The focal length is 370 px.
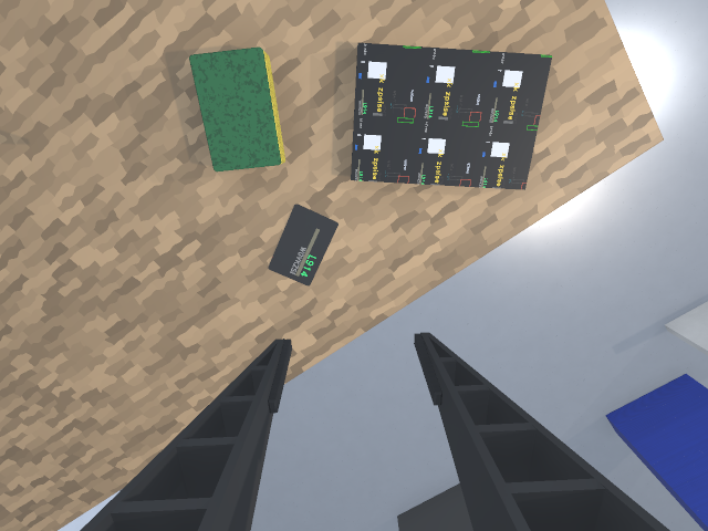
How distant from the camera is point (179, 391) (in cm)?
49.7

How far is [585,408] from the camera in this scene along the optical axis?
144.0 centimetres

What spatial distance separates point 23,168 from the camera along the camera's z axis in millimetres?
402

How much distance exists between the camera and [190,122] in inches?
15.30

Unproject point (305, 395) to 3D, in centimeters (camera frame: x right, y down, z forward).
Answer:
(-18.1, 48.8, 140.6)

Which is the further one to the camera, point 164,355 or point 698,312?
point 698,312

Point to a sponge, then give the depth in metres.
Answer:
(238, 108), 0.354 metres

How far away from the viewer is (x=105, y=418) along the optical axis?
511 millimetres

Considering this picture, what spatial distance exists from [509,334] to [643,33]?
37.93 inches

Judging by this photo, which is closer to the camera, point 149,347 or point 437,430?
point 149,347

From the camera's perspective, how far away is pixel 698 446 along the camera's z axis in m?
1.189

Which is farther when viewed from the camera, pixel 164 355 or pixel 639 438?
pixel 639 438

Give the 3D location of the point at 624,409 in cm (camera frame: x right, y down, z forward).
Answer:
(102.6, 54.7, 141.9)

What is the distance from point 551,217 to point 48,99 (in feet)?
4.077

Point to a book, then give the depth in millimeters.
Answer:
(446,115), 370 millimeters

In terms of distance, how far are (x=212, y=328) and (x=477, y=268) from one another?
38.51 inches

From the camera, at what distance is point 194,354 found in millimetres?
479

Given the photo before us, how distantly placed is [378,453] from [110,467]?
1.158 meters

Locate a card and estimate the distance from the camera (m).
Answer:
[302,245], 0.432 m

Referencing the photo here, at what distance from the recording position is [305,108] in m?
0.386
